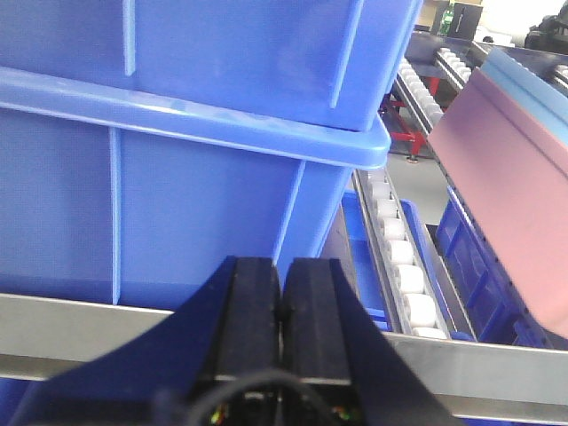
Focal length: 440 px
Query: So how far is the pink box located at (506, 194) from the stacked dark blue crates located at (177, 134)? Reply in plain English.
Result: Straight line: 36.9cm.
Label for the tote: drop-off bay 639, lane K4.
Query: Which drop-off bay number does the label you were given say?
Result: The label says drop-off bay 639.
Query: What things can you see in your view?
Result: I can see stacked blue containers, a pink box-like object, white rollers, a metal rail and part of my dark gripper.
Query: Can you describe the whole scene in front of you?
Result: Large blue plastic containers are stacked on the left, behind a metal rail. To their right is a track of white rollers, with a pink box-like object beyond it. My dark gripper shows blurred at the bottom of the view.
